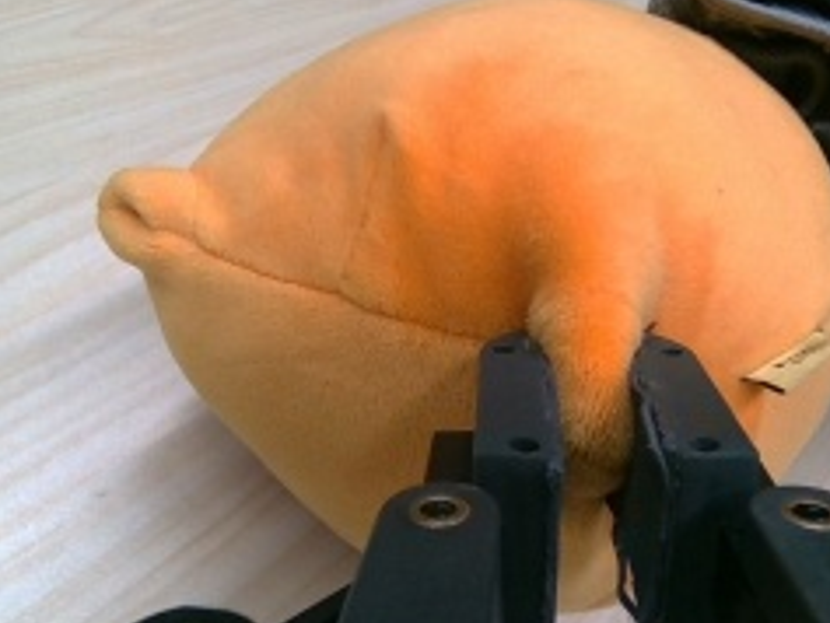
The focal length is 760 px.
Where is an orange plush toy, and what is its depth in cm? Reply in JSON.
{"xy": [474, 232], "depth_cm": 11.9}
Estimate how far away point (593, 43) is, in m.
0.129
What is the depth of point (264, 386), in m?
0.127
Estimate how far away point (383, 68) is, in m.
0.120
